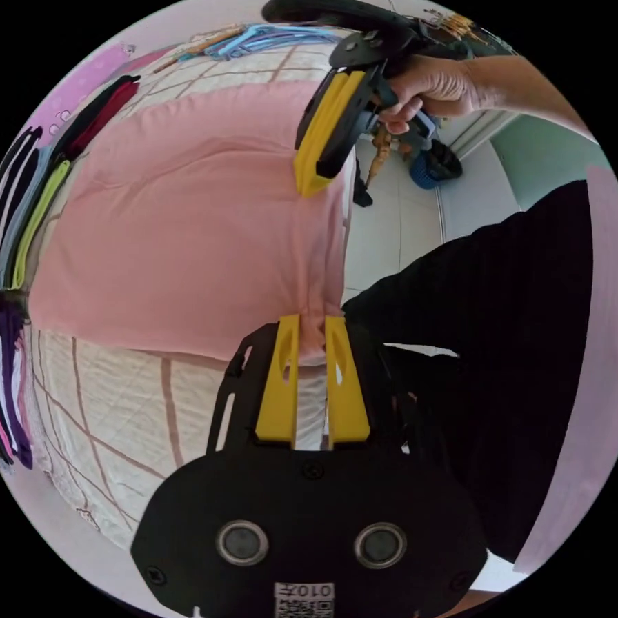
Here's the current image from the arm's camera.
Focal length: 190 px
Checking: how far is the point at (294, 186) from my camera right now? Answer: 18.9 cm.
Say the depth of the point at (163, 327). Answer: 16.3 cm.
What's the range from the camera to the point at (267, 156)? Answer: 19.0 cm.
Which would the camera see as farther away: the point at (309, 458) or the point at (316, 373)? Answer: The point at (316, 373).
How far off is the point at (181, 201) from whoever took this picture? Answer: 17.5 cm.
